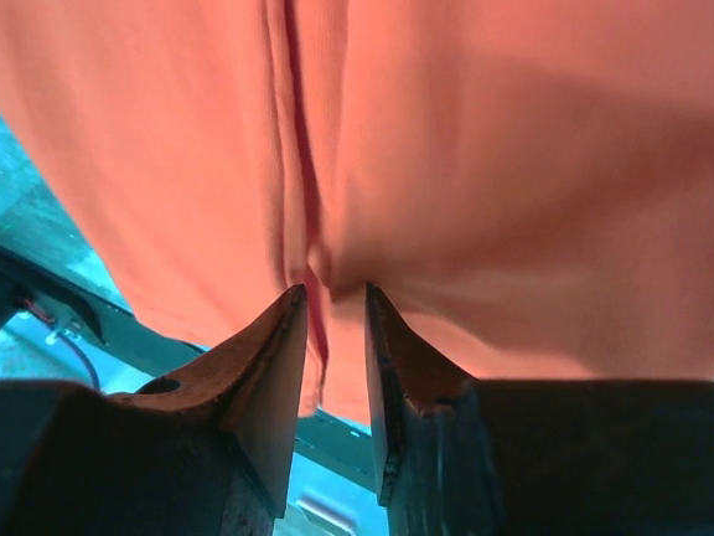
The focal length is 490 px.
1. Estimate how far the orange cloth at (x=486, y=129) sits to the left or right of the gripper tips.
31 millimetres to the right
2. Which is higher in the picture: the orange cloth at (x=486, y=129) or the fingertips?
the orange cloth at (x=486, y=129)
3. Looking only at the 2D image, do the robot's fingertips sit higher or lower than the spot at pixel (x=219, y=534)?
higher
